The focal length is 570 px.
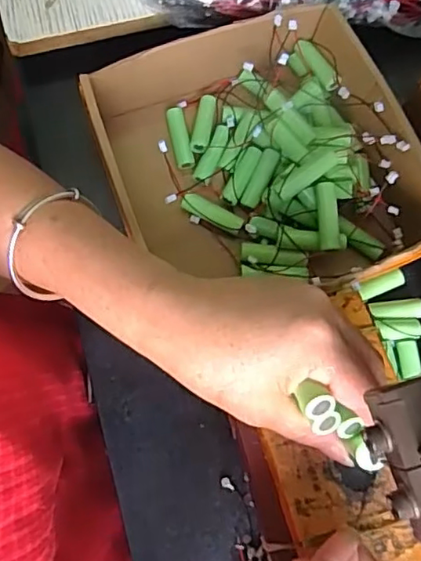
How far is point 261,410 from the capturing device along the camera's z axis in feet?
0.88

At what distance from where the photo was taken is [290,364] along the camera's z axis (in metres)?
0.26

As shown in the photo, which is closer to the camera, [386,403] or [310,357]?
[386,403]

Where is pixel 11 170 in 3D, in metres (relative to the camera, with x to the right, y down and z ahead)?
(-0.112, -0.063, 0.311)

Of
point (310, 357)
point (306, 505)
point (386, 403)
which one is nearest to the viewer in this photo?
point (386, 403)

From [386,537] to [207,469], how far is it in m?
0.13

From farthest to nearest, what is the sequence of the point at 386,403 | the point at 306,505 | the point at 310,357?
the point at 306,505, the point at 310,357, the point at 386,403

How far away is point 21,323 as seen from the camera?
1.243 ft

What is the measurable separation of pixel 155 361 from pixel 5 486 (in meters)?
0.08

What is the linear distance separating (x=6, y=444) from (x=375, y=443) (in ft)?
0.51

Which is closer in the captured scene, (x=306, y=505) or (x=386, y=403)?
(x=386, y=403)

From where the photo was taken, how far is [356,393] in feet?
0.86

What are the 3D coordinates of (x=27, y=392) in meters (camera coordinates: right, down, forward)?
(-0.094, 0.055, 0.294)

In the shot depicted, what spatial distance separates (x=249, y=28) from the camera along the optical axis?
0.41m

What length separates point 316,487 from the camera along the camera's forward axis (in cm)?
30.9

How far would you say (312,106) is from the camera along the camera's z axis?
42.6 cm

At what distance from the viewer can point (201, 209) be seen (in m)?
0.42

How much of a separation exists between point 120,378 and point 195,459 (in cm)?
7.5

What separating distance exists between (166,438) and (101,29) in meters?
0.31

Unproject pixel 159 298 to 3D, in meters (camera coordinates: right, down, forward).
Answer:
(-0.024, 0.007, 0.270)

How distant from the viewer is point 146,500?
393 millimetres

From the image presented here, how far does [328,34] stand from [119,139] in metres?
0.18

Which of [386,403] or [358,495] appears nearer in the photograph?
[386,403]
